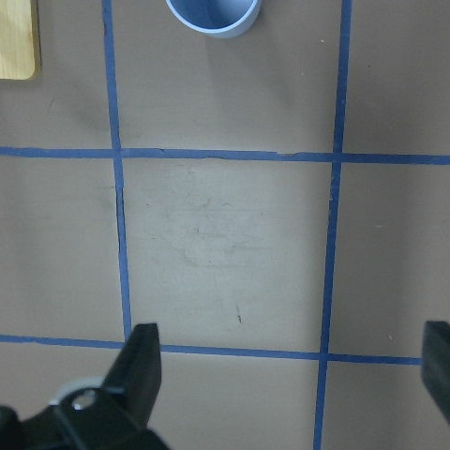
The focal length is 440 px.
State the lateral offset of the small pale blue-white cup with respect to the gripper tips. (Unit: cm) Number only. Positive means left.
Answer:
6.8
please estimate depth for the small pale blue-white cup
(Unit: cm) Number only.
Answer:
43.4
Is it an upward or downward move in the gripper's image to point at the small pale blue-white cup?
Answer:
up
